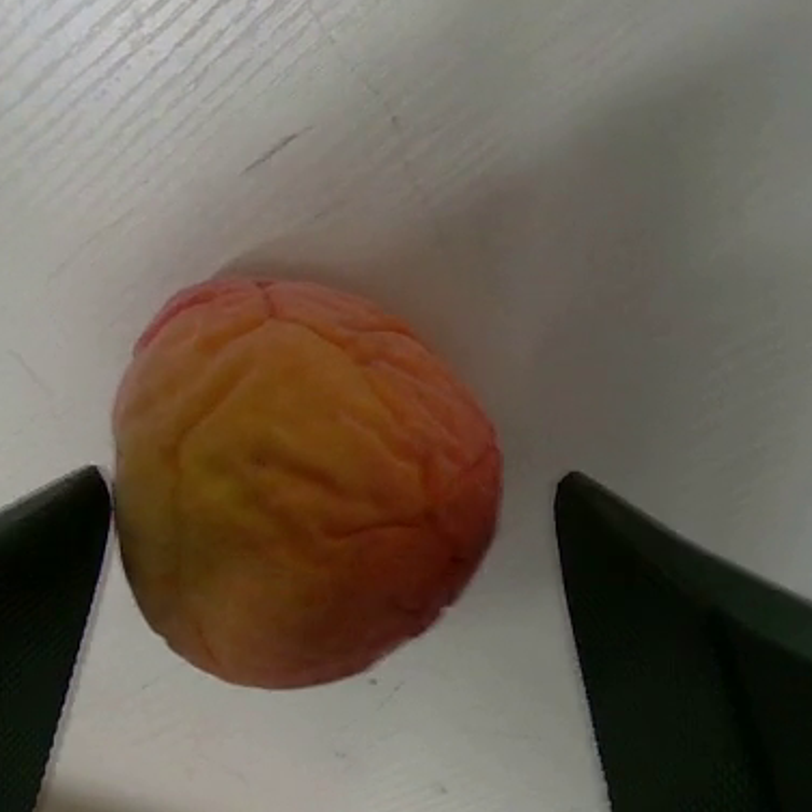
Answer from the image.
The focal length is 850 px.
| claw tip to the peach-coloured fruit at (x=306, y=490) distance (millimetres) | 32 |
